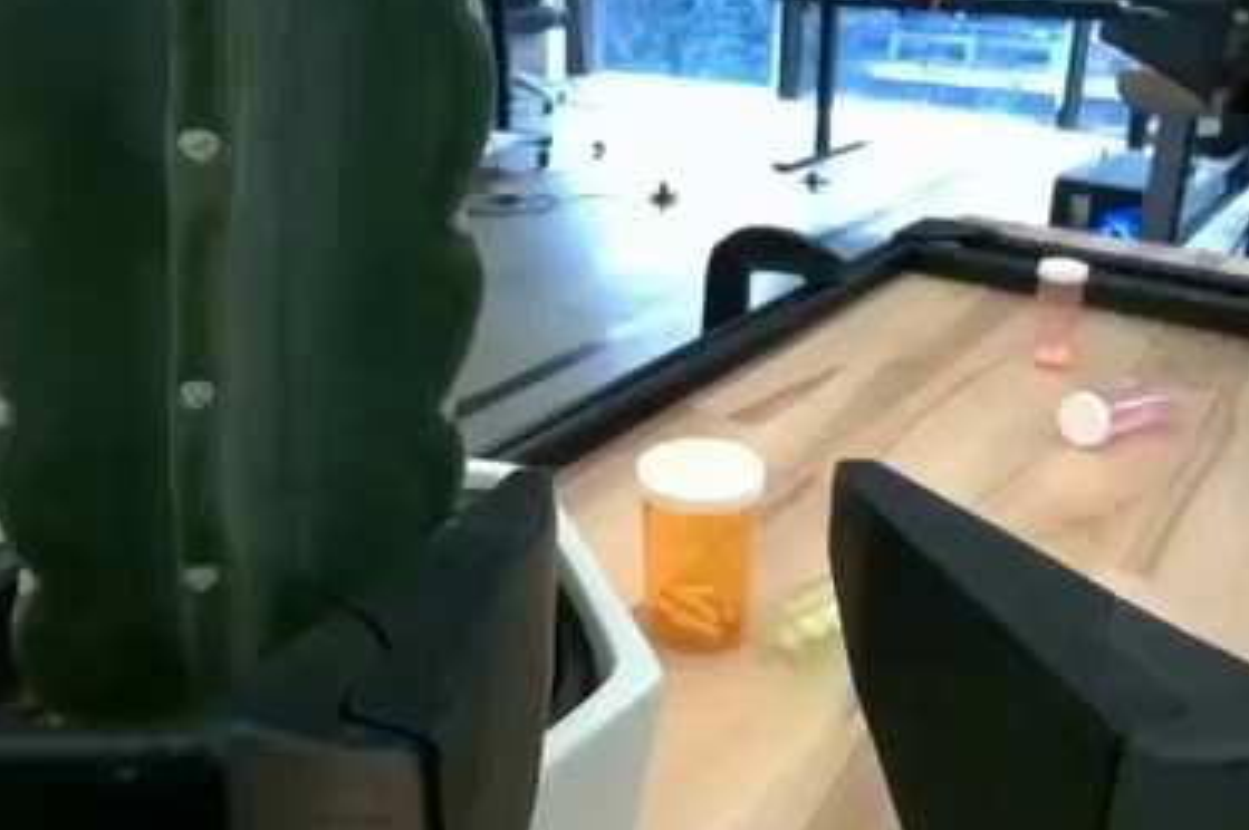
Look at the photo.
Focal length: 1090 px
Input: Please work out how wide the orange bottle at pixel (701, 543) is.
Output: about 3.9 cm
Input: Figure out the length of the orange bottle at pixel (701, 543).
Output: about 7.7 cm
